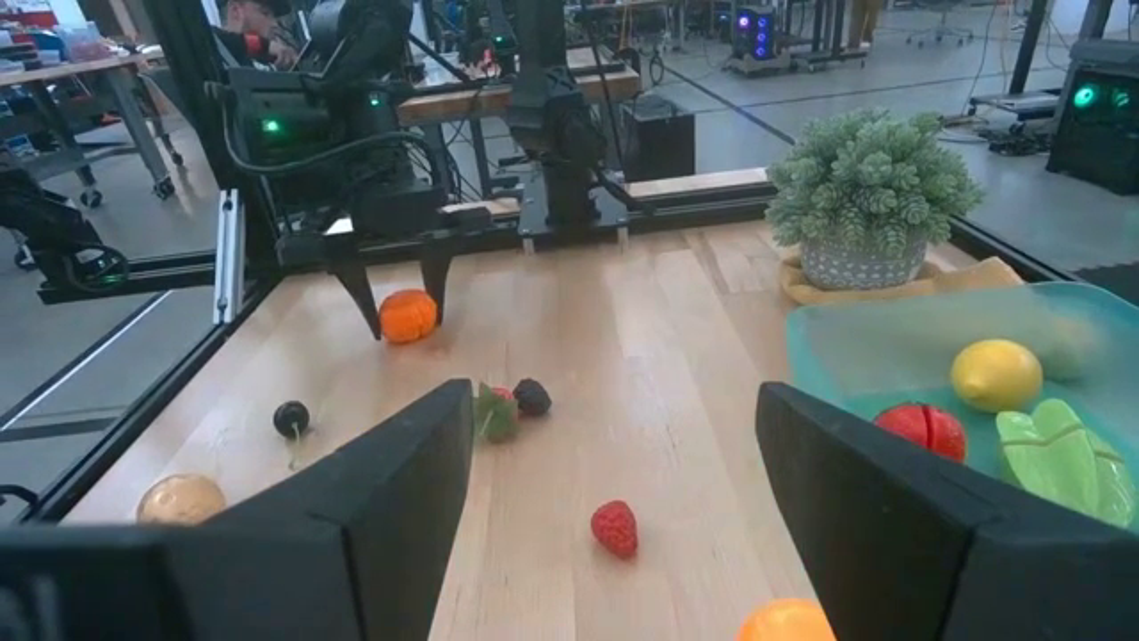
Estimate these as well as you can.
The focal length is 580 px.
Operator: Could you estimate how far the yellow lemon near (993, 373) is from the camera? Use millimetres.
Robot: 333 mm
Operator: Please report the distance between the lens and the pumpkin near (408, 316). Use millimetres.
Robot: 502 mm
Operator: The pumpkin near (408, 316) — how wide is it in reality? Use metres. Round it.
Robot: 0.05 m
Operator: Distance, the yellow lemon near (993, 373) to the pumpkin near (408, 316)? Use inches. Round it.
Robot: 17 in
